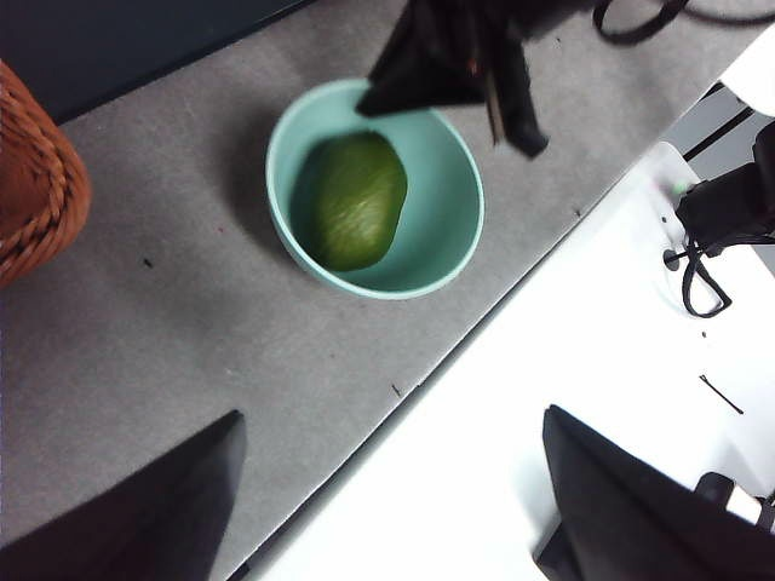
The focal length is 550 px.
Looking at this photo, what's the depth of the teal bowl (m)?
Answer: 0.325 meters
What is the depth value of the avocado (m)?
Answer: 0.297 meters
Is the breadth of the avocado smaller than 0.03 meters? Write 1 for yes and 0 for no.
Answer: 0
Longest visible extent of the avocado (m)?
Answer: 0.079 meters
